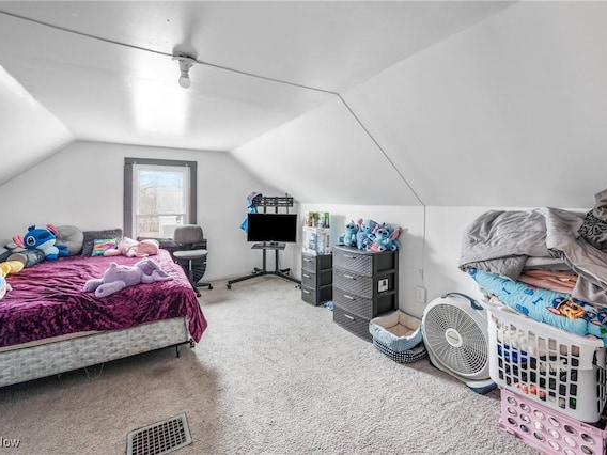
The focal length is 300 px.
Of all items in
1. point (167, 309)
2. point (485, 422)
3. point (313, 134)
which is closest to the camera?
point (485, 422)

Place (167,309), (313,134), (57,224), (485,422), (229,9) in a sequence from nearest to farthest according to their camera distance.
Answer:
(229,9) < (485,422) < (167,309) < (313,134) < (57,224)

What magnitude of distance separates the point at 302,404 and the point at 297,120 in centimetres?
238

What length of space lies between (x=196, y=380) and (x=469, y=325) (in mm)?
2015

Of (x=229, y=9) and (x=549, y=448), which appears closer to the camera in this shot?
(x=229, y=9)

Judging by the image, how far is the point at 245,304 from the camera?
381 centimetres

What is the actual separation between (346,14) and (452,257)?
85.4 inches

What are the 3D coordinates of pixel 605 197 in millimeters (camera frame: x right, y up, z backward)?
(1358, 137, -1344)

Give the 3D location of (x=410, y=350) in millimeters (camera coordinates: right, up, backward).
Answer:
(889, -1023, -2468)

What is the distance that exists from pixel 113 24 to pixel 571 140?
2.39m

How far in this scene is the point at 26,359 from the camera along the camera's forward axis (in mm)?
1967

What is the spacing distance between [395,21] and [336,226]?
293 centimetres

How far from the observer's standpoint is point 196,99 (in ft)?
8.04

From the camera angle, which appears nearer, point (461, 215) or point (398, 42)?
point (398, 42)

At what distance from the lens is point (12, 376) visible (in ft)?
6.36

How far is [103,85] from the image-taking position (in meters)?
2.17

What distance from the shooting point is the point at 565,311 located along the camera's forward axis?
4.72 ft

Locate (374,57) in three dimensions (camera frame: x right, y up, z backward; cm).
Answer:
(40, 96, -168)

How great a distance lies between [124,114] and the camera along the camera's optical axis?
286cm

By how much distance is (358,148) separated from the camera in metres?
2.74

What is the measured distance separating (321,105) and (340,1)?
50.0 inches

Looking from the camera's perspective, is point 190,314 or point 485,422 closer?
point 485,422

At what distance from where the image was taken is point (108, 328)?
2202 mm
